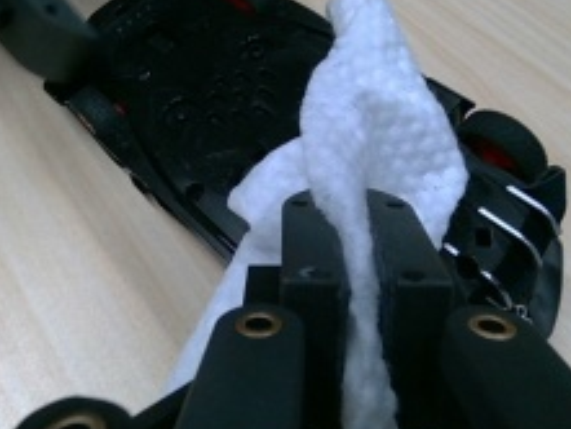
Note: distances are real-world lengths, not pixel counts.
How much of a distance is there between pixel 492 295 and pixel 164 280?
84mm

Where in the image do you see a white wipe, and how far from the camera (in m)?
(383, 148), 0.098 m

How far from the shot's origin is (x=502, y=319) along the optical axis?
0.069 metres

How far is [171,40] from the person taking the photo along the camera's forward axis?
154mm

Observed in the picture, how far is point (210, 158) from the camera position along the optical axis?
134 millimetres

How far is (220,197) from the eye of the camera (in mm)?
121

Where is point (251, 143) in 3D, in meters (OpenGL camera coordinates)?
(-0.008, 0.017, -0.131)

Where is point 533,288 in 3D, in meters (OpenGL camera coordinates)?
(0.045, -0.013, -0.102)

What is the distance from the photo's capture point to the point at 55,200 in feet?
0.531

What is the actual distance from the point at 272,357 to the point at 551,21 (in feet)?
0.688

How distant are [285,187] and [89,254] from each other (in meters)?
0.078

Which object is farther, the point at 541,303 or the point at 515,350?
the point at 541,303

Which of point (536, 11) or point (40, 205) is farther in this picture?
point (536, 11)

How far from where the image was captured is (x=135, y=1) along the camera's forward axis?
155 millimetres

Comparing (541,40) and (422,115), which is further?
(541,40)

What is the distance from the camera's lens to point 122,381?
0.437 feet

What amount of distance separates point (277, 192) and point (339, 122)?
0.052 feet

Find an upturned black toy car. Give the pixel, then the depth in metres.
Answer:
(218, 78), 0.148 metres

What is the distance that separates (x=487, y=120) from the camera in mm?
109
